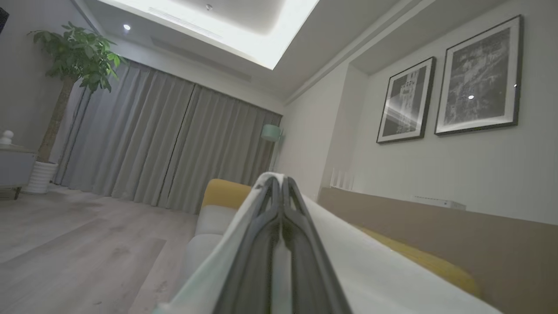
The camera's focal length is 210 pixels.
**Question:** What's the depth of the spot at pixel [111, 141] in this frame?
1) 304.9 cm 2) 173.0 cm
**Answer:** 1)

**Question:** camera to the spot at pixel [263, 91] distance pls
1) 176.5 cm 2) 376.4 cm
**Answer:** 2)

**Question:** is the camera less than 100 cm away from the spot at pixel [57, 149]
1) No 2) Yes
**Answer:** 1)

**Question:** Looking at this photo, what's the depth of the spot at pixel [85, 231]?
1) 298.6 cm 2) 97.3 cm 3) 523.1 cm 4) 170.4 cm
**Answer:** 4)

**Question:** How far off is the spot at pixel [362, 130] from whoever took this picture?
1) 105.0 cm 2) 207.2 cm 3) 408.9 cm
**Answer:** 2)

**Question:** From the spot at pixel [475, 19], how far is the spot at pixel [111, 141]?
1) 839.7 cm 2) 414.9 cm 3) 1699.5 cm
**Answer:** 2)

